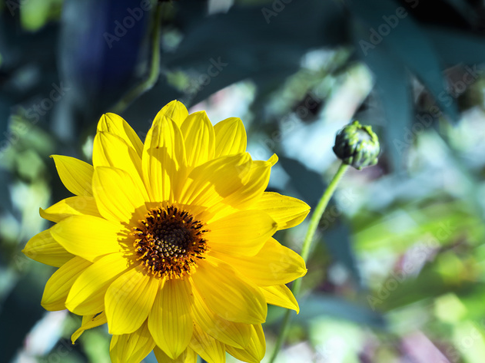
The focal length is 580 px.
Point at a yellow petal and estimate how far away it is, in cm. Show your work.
Location: (267, 265)
Endpoints: (210, 254), (306, 266)
Apparent size = √((306 − 210)² + (266 − 254)²) = 97 px
Real size ≈ 2.5 cm
Depth = focal length × real size ÷ apparent size = 580 × 2.5 ÷ 97 = 14.9 cm
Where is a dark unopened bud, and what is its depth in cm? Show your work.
Location: (357, 145)
Endpoints: (340, 130), (375, 163)
Apparent size = √((375 − 340)² + (163 − 130)²) = 48 px
Real size ≈ 1.3 cm
Depth = focal length × real size ÷ apparent size = 580 × 1.3 ÷ 48 = 15.7 cm
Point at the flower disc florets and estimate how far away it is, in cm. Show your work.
Location: (170, 242)
Endpoints: (135, 239), (207, 245)
Apparent size = √((207 − 135)² + (245 − 239)²) = 72 px
Real size ≈ 2.1 cm
Depth = focal length × real size ÷ apparent size = 580 × 2.1 ÷ 72 = 16.9 cm
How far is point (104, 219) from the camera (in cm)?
15.4
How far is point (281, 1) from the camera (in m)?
0.244
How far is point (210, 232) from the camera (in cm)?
16.9
